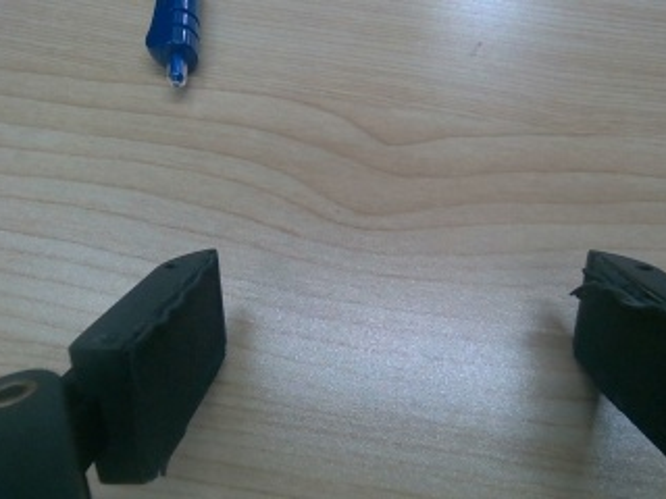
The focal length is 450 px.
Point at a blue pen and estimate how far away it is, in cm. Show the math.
Location: (173, 34)
Edge pixels: (146, 43), (198, 43)
Span in pixels = 198 - 146 = 52 px
True span ≈ 1.6 cm
Distance = focal length · true span / span in pixels = 450 · 1.6 / 52 = 13.8 cm
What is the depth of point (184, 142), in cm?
13.2
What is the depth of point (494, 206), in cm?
12.1
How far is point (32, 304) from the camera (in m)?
0.108
